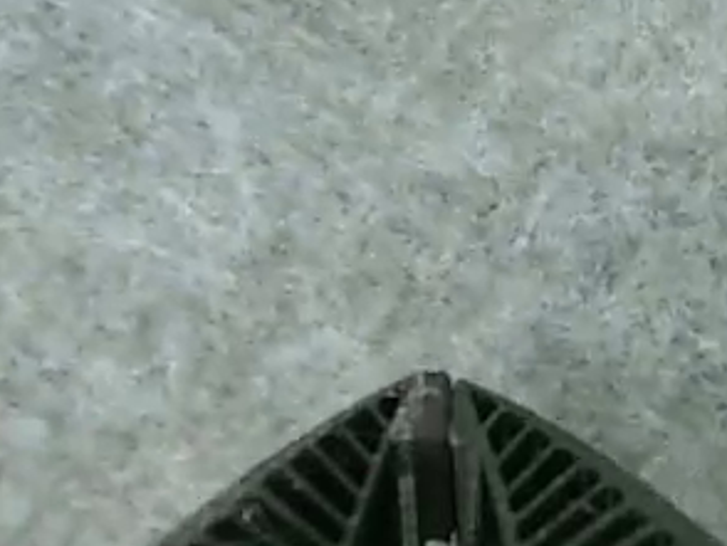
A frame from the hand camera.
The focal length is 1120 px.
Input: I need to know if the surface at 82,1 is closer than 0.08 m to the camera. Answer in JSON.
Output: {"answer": false}
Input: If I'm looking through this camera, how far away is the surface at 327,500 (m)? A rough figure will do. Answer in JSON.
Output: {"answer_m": 0.11}
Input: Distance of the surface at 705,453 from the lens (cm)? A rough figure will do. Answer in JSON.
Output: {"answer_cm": 14}
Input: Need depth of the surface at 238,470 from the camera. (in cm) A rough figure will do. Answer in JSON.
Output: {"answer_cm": 15}
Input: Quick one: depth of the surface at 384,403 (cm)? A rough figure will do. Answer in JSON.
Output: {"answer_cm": 13}
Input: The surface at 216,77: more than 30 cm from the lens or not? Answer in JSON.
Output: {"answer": false}
